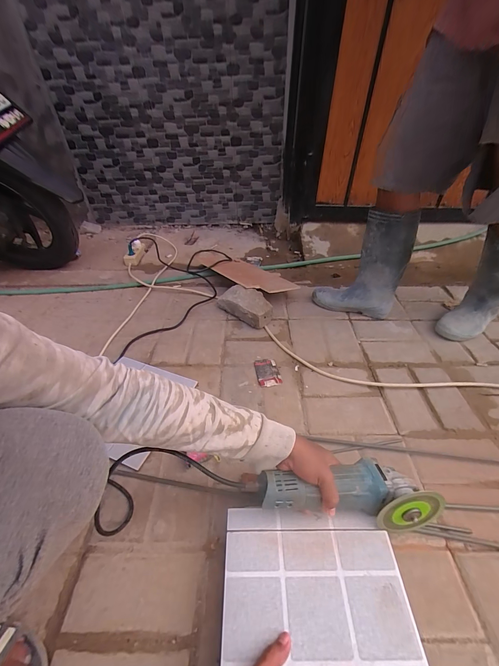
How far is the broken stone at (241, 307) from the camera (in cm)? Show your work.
Edge pixels: (224, 291), (271, 318)
Actual size ≈ 18.7 cm
Size in pixels = sqrt((271 - 224)^2 + (318 - 291)^2) = 54 px
Focal length ≈ 280 px
Distance = focal length * actual size / size in pixels = 280 * 18.7 / 54 = 97.0 cm
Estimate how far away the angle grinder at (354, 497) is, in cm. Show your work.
Edge pixels: (259, 474), (444, 507)
Actual size ≈ 30.0 cm
Size in pixels = sqrt((444 - 259)^2 + (507 - 474)^2) = 188 px
Distance = focal length * actual size / size in pixels = 280 * 30.0 / 188 = 44.7 cm
